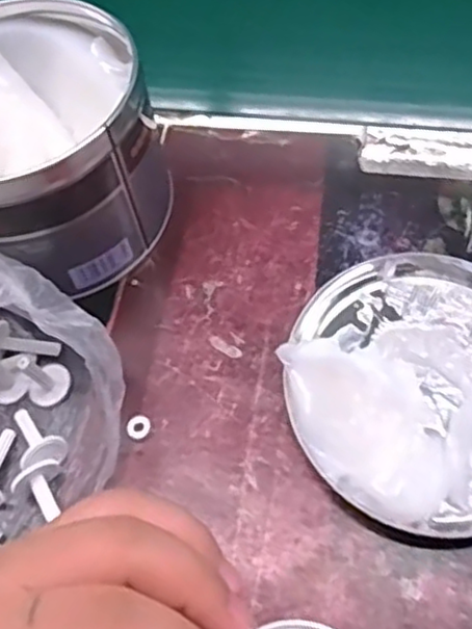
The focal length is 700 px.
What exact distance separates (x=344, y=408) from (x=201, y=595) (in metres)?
0.120

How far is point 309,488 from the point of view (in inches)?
12.71

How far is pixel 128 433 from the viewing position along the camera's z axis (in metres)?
0.340

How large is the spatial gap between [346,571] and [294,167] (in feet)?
0.699

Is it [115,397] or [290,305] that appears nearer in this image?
[115,397]

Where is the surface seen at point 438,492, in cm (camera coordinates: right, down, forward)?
(8.4, 7.0, 30.9)

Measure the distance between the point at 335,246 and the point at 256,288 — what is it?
0.161 feet

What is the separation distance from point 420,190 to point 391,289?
2.73 inches

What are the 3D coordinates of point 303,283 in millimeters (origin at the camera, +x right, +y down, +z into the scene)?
(35, -18, 370)

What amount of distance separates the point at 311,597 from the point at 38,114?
0.860 ft

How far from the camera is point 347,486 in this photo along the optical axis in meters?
0.312

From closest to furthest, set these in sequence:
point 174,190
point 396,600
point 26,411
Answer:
point 396,600, point 26,411, point 174,190

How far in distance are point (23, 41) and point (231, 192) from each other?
143mm

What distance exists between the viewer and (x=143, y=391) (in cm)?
35.1

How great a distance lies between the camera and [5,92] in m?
0.364

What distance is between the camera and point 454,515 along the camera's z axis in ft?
1.019

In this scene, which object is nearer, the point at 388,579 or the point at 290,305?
the point at 388,579

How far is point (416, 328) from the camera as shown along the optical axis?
0.353 meters

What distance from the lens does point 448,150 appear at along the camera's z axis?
402mm

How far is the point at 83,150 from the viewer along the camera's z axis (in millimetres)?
301

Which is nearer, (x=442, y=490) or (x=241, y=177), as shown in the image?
(x=442, y=490)

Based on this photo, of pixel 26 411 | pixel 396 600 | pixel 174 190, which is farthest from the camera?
pixel 174 190

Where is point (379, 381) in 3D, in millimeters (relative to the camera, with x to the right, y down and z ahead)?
(62, 26, 311)
